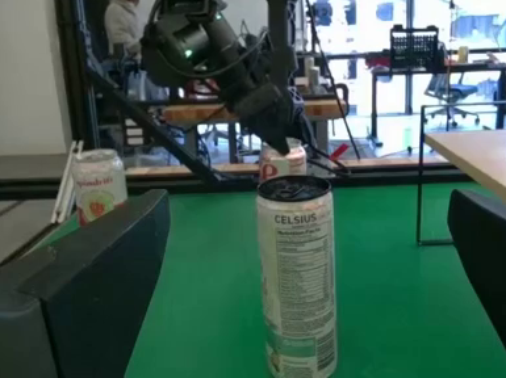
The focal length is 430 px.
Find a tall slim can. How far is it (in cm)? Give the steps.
Position in the image: (296, 274)
Edge pixels: (262, 278), (334, 275)
Span in the image = sqrt((334 - 262)^2 + (278 - 275)^2) = 72 px
Physical span ≈ 4.9 cm
Distance from the camera = focal length * physical span / span in the image = 430 * 4.9 / 72 = 29.3 cm
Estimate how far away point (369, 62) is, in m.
4.026
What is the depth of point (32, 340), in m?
0.056
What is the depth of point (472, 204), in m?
0.098
